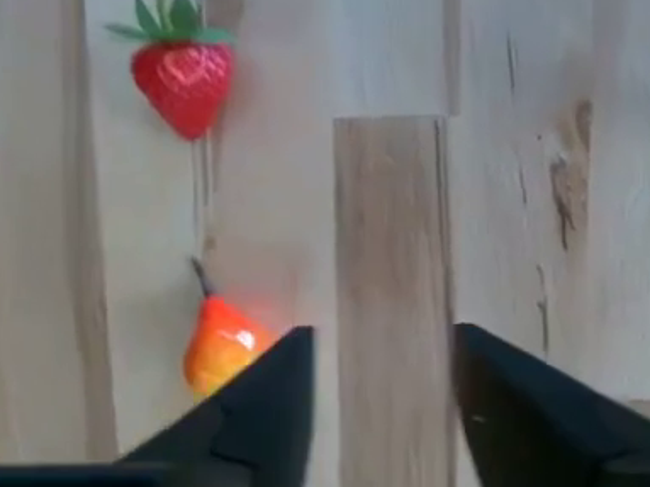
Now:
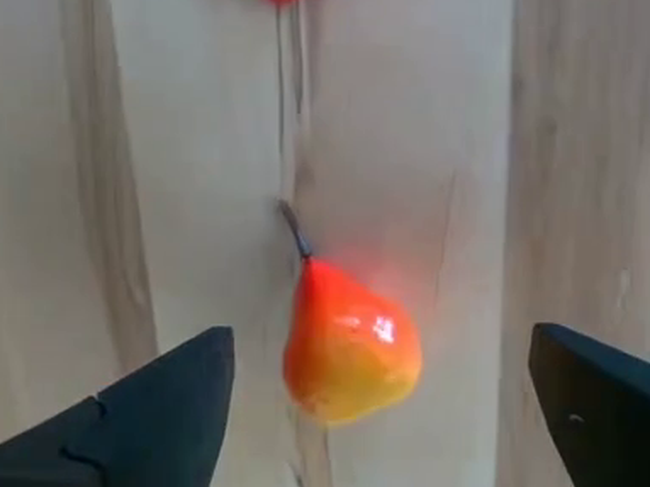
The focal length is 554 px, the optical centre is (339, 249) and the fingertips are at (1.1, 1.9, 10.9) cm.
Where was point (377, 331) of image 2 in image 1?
[241, 338]
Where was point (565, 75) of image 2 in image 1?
[368, 186]
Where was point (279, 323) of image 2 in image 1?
[184, 334]
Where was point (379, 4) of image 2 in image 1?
[254, 141]
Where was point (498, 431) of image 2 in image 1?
[337, 418]
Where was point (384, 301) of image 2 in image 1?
[252, 322]
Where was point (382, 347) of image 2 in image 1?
[244, 350]
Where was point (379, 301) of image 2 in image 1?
[249, 322]
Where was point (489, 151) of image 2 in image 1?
[324, 232]
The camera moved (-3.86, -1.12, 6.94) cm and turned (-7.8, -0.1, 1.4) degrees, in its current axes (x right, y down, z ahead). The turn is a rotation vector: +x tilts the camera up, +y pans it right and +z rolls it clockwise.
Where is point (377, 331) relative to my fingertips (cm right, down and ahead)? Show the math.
Match in image 1: (241, 338)
Lens distortion: small
With the camera's turn undone = (241, 338) rotated by (7.8, 0.1, -1.4) degrees = (244, 264)
Disparity in x = 244 - 377 = -133 px
Pixels from centre = 244 - 339 = -95 px
Depth = (focal length * move right - pixels from centre * move ahead) / disparity = (554 * (-3.86) - (-95) * 6.94) / (-133) = (-2138.44 - (-659.3)) / (-133) = -1479.14 / (-133) = 11.1 cm
Right of the camera = (x - centre x) * depth / focal length = (377 - 339) * 11.1 / 554 = 0.8 cm
Down from the camera = (y - centre y) * depth / focal length = (331 - 249) * 11.1 / 554 = 1.6 cm
Offset = (right, down, depth) - fingertips = (0.8, 1.6, 11.1) - (1.1, 1.9, 10.9) = (-0.3, -0.3, 0.2) cm
Between the fingers? yes
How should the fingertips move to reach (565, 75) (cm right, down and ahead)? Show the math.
Match in image 1: (368, 186)
Lens distortion: small
With the camera's turn undone = (368, 186) rotated by (7.8, 0.1, -1.4) degrees = (367, 107)
Disparity in x = 367 - 565 = -198 px
Pixels from centre = 367 - 339 = 28 px
Depth = (focal length * move right - pixels from centre * move ahead) / disparity = (554 * (-3.86) - 28 * 6.94) / (-198) = (-2138.44 - 194.32) / (-198) = -2332.76 / (-198) = 11.8 cm
Right of the camera = (x - centre x) * depth / focal length = (565 - 339) * 11.8 / 554 = 4.8 cm
Down from the camera = (y - centre y) * depth / focal length = (75 - 249) * 11.8 / 554 = -3.7 cm
Offset = (right, down, depth) - fingertips = (4.8, -3.7, 11.8) - (1.1, 1.9, 10.9) = (3.7, -5.6, 0.9) cm
Between the fingers? no
